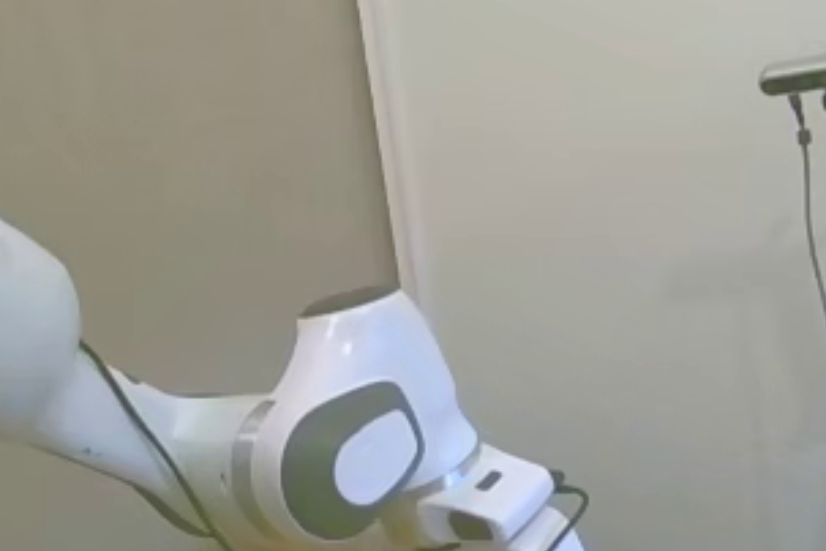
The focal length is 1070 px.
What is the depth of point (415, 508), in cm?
72.0
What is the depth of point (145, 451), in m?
0.675
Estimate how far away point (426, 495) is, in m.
0.716
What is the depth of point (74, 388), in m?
0.627
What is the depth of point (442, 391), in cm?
71.3
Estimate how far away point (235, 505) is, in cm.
65.8
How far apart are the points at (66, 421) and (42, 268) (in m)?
0.145
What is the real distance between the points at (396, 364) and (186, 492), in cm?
15.7
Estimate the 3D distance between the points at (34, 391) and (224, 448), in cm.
16.4
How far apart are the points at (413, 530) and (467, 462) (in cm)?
6.0
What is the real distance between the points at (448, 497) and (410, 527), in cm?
3.8
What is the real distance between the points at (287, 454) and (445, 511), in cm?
13.2
